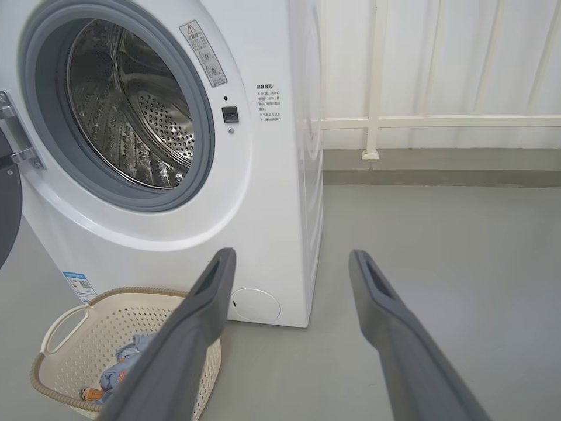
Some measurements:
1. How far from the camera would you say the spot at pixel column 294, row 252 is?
The camera is 492 millimetres from the spot at pixel column 294, row 252.
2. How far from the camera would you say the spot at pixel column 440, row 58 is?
The camera is 1026 millimetres from the spot at pixel column 440, row 58.
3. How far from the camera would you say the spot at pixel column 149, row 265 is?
The camera is 583 millimetres from the spot at pixel column 149, row 265.
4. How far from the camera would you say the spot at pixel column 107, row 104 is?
The camera is 595 millimetres from the spot at pixel column 107, row 104.
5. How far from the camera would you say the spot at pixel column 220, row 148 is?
The camera is 438 millimetres from the spot at pixel column 220, row 148.
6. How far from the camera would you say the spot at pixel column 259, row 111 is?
The camera is 382 millimetres from the spot at pixel column 259, row 111.
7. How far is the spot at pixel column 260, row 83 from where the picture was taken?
Maybe 364 millimetres.
